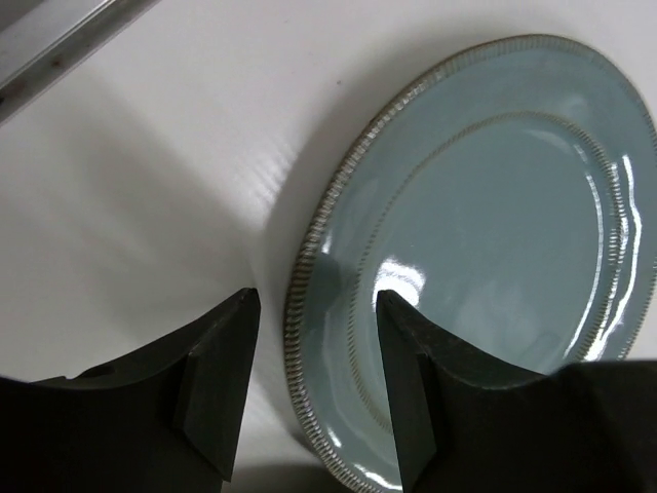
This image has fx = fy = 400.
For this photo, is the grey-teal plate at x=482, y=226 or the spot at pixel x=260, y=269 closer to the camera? the spot at pixel x=260, y=269
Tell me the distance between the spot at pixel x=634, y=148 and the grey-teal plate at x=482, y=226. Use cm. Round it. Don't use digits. ten centimetres
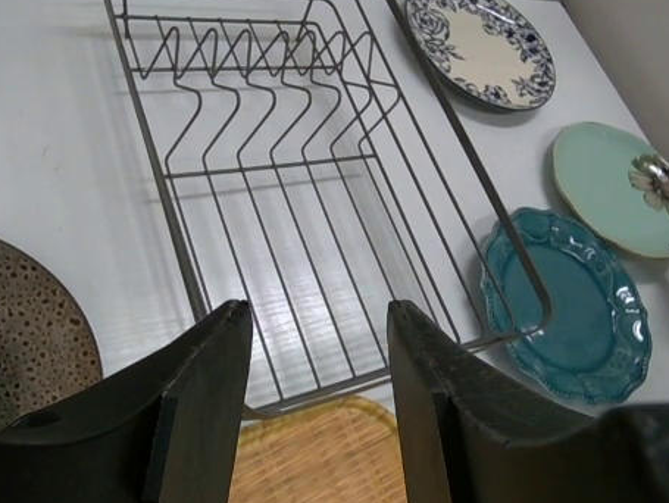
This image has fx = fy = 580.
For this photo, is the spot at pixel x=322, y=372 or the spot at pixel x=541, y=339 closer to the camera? the spot at pixel x=322, y=372
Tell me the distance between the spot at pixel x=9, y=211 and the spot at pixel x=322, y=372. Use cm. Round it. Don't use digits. twenty-six centimetres
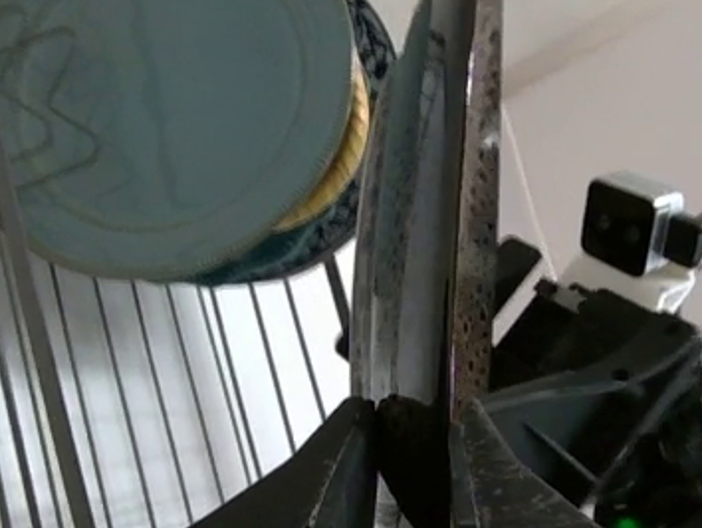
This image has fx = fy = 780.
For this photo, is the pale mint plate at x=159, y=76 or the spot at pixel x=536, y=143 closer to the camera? the pale mint plate at x=159, y=76
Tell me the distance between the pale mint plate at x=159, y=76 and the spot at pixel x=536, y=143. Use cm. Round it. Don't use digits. sixty-seven centimetres
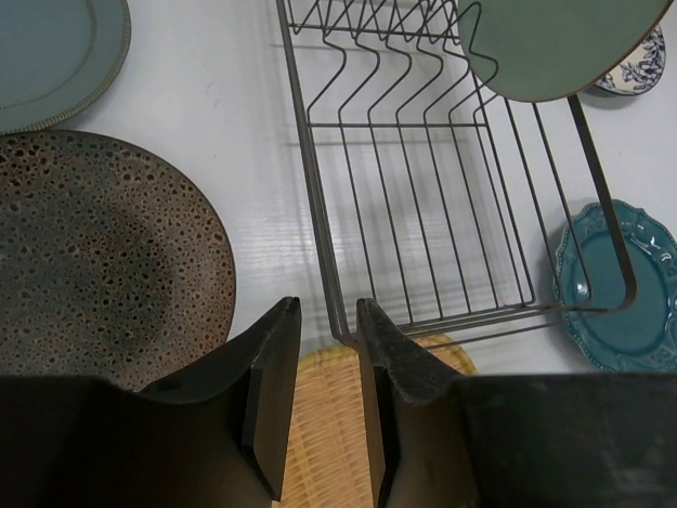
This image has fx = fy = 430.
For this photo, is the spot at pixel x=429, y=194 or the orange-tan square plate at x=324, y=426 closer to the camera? the orange-tan square plate at x=324, y=426
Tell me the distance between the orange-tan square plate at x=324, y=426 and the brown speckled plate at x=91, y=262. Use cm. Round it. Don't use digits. twenty-two centimetres
